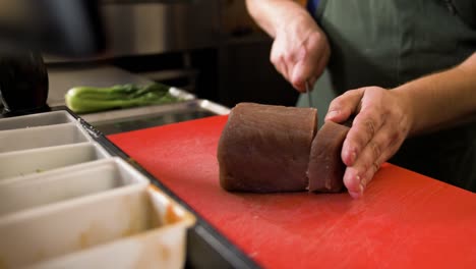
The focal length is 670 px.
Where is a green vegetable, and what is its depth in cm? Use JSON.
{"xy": [117, 97], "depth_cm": 150.6}
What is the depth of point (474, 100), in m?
1.23
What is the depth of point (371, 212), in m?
1.03
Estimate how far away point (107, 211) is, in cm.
77.6
